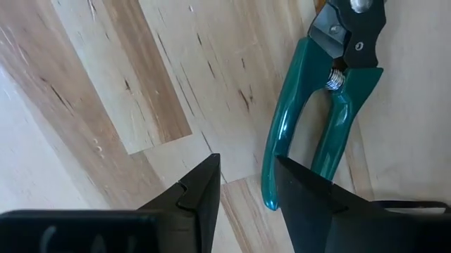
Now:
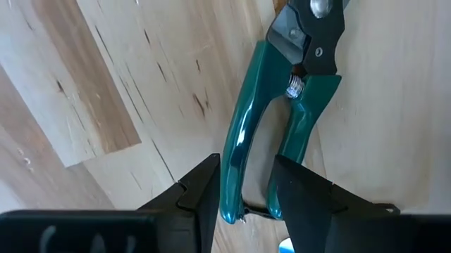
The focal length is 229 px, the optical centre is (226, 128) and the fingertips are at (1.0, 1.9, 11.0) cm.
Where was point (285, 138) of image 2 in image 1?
[326, 131]
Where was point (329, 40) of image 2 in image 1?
[370, 34]
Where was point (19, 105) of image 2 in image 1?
[95, 101]
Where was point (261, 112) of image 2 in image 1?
[302, 104]
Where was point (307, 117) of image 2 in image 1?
[348, 108]
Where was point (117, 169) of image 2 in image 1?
[170, 157]
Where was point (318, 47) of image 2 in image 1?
[359, 41]
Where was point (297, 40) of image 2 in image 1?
[337, 35]
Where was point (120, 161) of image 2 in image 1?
[174, 150]
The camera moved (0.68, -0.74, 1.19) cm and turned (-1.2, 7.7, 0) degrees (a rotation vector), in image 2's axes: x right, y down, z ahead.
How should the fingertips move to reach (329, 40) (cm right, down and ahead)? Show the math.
In image 1: (370, 34)
Lens distortion: small
With the camera's turn undone = (370, 34) rotated by (1.2, -7.7, 0) degrees = (331, 35)
Parallax in y = 35 - 40 = -5 px, too small to triangulate
Estimated depth: about 11.2 cm
Right of the camera = (x - centre x) * depth / focal length = (329 - 226) * 11.2 / 229 = 5.0 cm
Down from the camera = (y - centre y) * depth / focal length = (40 - 128) * 11.2 / 229 = -4.3 cm
From the fingertips = (right, down, depth) - fingertips = (5.0, -4.3, 11.2) - (1.0, 1.9, 11.0) = (4.0, -6.2, 0.2) cm
Between the fingers? no
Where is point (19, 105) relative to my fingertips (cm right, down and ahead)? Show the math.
In image 1: (95, 101)
Lens distortion: small
With the camera's turn undone = (95, 101) rotated by (1.2, -7.7, 0) degrees = (50, 93)
Parallax in x = 50 - 19 = 31 px
Pixels from centre = 50 - 226 = -176 px
Depth = (focal length * move right - pixels from centre * move ahead) / parallax = (229 * 0.68 - (-176) * 1.19) / 31 = (155.72 - (-209.44)) / 31 = 365.16 / 31 = 11.8 cm
Right of the camera: about -10.9 cm
Down from the camera: about -1.2 cm
From the fingertips = (right, down, depth) - fingertips = (-10.9, -1.2, 11.8) - (1.0, 1.9, 11.0) = (-11.9, -3.1, 0.8) cm
Between the fingers? no
